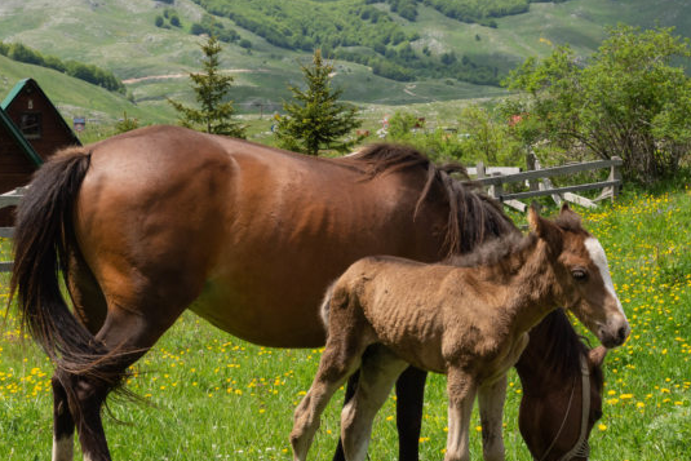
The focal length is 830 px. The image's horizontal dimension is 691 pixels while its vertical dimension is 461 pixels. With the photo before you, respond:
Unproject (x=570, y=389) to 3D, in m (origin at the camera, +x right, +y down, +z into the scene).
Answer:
(1.41, 1.00, 5.40)

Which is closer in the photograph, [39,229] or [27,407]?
[39,229]

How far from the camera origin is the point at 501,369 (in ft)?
14.9

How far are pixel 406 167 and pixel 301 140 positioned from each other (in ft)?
93.7

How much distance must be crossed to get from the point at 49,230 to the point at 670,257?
9.07 m

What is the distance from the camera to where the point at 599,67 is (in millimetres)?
23800

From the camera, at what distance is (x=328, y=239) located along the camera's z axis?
210 inches

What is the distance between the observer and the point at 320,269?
5331 millimetres

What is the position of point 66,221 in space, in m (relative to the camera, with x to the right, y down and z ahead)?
(-1.78, -0.06, 5.22)

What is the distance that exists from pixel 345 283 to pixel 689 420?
2970 mm

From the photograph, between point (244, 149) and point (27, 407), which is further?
point (27, 407)

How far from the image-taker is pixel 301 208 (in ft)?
17.5

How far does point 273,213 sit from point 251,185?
0.24 meters

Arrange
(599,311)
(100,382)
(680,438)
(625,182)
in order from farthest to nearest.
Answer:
(625,182) → (680,438) → (100,382) → (599,311)

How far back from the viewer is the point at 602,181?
23.1 meters

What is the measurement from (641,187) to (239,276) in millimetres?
19688

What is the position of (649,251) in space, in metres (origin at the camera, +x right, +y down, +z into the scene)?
(4.68, 0.31, 13.25)

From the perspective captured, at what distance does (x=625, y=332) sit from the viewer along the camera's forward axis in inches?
160

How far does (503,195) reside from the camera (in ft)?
66.8

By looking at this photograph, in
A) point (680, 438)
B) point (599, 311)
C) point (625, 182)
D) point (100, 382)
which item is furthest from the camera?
point (625, 182)

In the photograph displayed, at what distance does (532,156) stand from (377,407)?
21.6 metres

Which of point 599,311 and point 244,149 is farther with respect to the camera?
point 244,149

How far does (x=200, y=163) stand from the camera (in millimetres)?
5256
